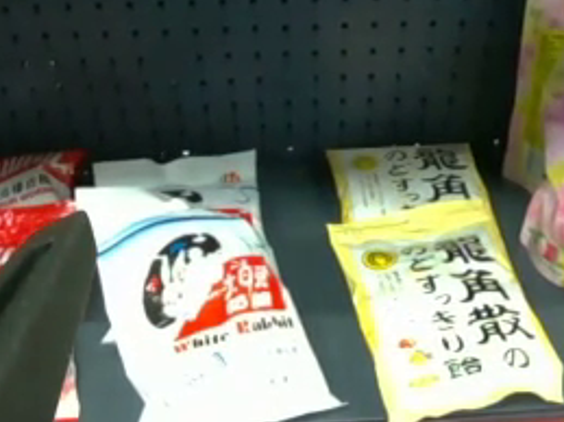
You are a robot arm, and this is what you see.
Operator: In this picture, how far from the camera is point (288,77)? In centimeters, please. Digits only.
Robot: 60.7
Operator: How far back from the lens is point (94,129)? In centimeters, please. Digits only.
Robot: 63.4
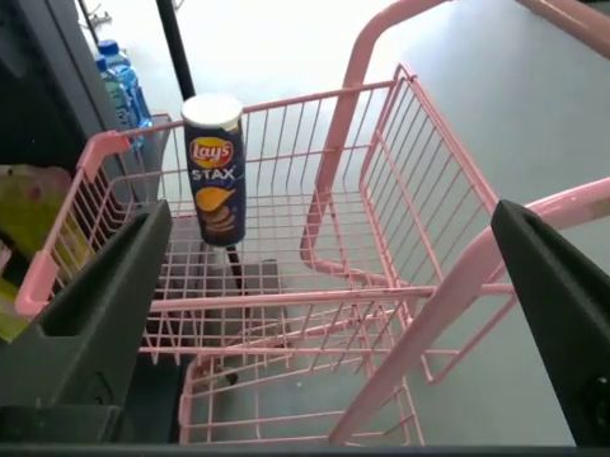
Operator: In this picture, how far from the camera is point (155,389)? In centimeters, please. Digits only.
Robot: 89.5
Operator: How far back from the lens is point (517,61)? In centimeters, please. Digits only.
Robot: 217.9
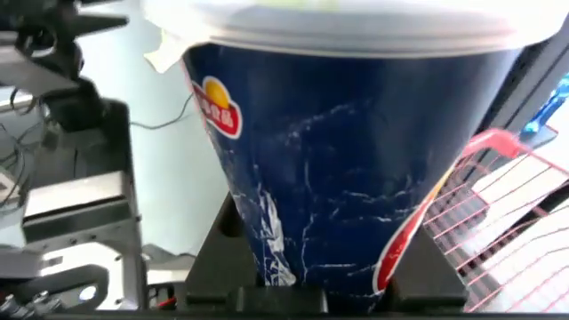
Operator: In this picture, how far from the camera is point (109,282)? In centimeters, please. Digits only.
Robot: 35.4
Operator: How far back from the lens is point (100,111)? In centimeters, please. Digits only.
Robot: 48.1
